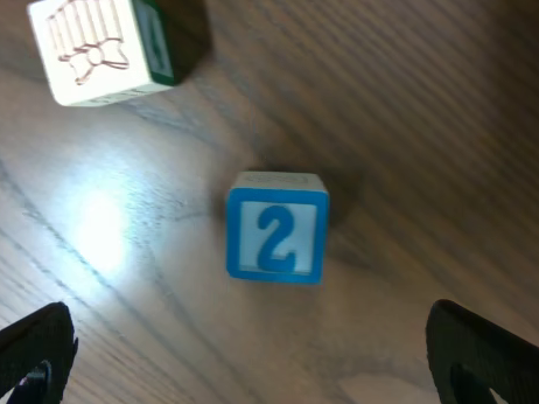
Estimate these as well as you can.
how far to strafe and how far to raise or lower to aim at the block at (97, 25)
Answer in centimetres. 4.2 cm left and 7.0 cm up
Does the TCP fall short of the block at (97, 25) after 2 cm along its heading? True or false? true
